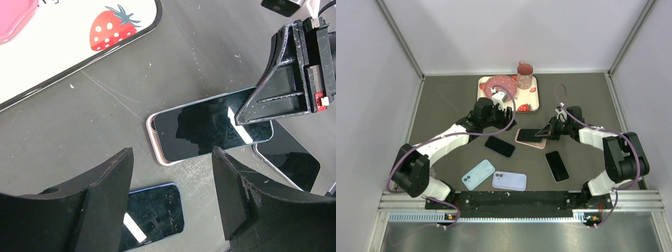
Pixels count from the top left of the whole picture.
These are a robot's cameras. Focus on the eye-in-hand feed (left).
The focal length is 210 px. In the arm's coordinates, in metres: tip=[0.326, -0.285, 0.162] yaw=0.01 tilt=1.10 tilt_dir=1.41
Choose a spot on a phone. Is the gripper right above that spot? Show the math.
Phone: at (210, 126)
Going straight down, the gripper lands at: (140, 160)
Offset right in the image: about 0.082 m
Offset up in the image: about 0.042 m
Image right, in the arm's axes = (cos(yaw), sin(yaw)) = (cos(0.01), sin(0.01)) = (1.000, 0.010)
Image up, in the arm's axes = (-sin(yaw), cos(yaw)) = (-0.010, 1.000)
Move = offset right * image right + offset up * image up = 0.082 * (1.000, 0.010) + 0.042 * (-0.010, 1.000) = (0.082, 0.043) m
Target = tip + move = (0.326, -0.285) + (0.082, 0.043) = (0.408, -0.242) m
Length of the move = sqrt(0.082^2 + 0.043^2) = 0.093 m
Lined up (within 0.02 m)? 0.093 >= 0.02, so no
